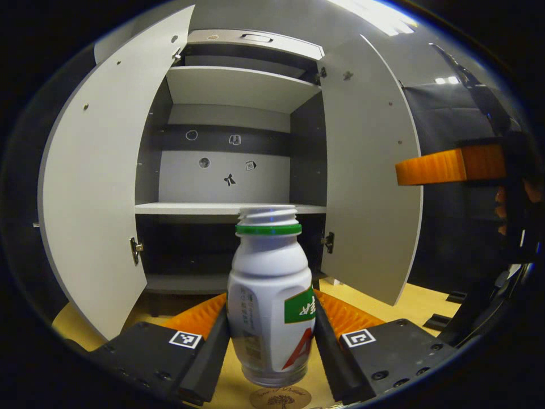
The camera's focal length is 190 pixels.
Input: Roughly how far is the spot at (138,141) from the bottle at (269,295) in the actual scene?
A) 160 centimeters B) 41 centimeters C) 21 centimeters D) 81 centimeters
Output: B
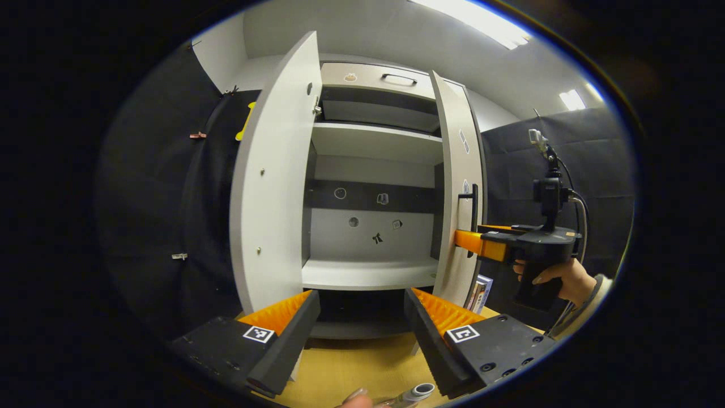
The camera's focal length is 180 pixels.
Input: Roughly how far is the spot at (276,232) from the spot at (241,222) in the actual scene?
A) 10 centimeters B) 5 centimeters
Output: A
